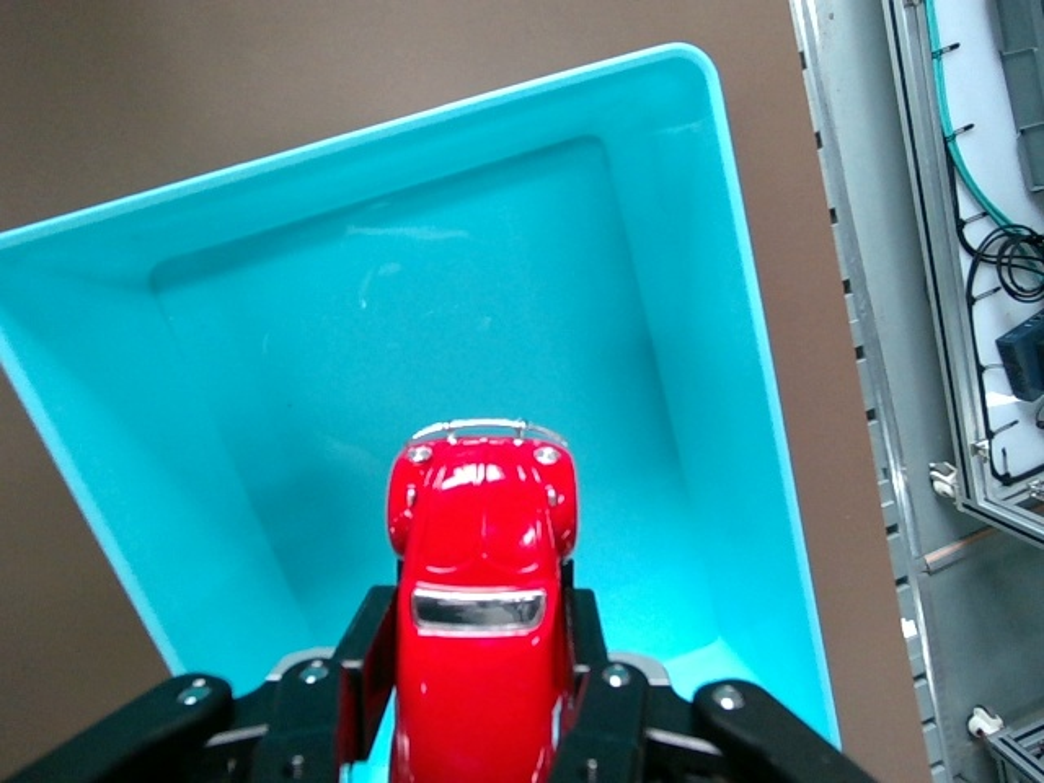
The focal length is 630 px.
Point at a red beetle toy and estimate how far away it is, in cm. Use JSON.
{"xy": [483, 488], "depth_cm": 14.0}
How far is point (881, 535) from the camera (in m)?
0.382
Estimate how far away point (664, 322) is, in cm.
30.3
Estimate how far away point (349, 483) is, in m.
0.313
